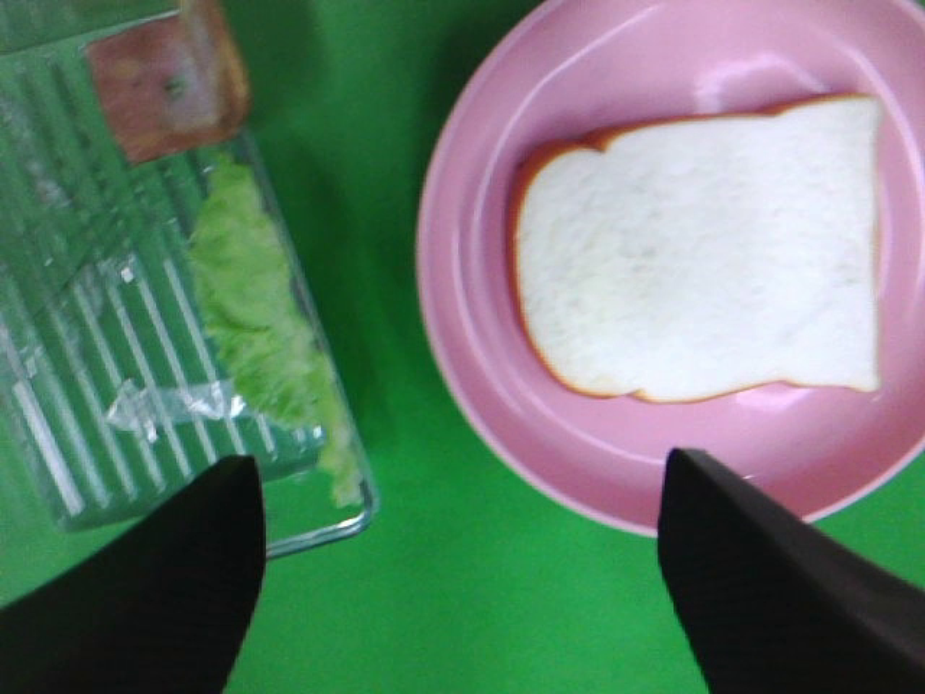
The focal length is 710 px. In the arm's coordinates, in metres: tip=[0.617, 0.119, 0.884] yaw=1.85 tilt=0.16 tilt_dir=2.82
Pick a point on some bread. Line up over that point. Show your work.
Bread: at (695, 256)
Where the gripper would land: (420, 326)
Offset right in the picture ≈ 0.095 m
Offset up in the picture ≈ 0.024 m
Picture right, in the arm's axes = (cos(yaw), sin(yaw)) = (cos(1.85), sin(1.85)) = (-0.276, 0.961)
Picture up, in the arm's axes = (-sin(yaw), cos(yaw)) = (-0.961, -0.276)
Move = offset right · picture right + offset up · picture up = 0.095 · (-0.276, 0.961) + 0.024 · (-0.961, -0.276) = (-0.049, 0.085) m
New position = tip + move = (0.617, 0.119) + (-0.049, 0.085) = (0.568, 0.204) m
Length of the move = √((-0.049)² + 0.085²) = 0.098 m
Lined up before the move (within 0.02 m)? 0.098 ≥ 0.02, so no
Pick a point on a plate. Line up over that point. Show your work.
Plate: at (583, 65)
Where the gripper would land: (420, 326)
Offset right in the picture ≈ 0.057 m
Offset up in the picture ≈ 0.087 m
Picture right, in the arm's axes = (cos(yaw), sin(yaw)) = (cos(1.85), sin(1.85)) = (-0.276, 0.961)
Picture up, in the arm's axes = (-sin(yaw), cos(yaw)) = (-0.961, -0.276)
Move = offset right · picture right + offset up · picture up = 0.057 · (-0.276, 0.961) + 0.087 · (-0.961, -0.276) = (-0.099, 0.031) m
New position = tip + move = (0.617, 0.119) + (-0.099, 0.031) = (0.518, 0.150) m
Length of the move = √((-0.099)² + 0.031²) = 0.104 m
Lined up before the move (within 0.02 m)? 0.104 ≥ 0.02, so no
